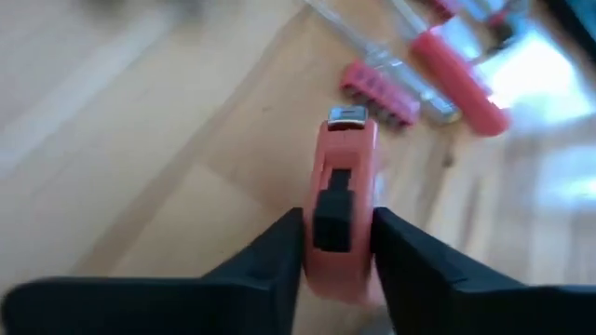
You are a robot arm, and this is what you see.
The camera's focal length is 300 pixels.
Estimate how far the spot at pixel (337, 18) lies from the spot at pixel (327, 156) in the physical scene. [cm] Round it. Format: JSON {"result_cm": 12}
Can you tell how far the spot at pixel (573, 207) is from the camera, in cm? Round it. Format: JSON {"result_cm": 27}
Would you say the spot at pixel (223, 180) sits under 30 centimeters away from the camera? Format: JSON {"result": true}
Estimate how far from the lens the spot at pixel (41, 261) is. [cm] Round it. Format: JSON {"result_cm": 9}
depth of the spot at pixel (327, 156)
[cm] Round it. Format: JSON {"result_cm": 11}
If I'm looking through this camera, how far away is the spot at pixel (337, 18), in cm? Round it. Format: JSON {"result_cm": 19}
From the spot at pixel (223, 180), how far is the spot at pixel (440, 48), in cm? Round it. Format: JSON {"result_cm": 17}
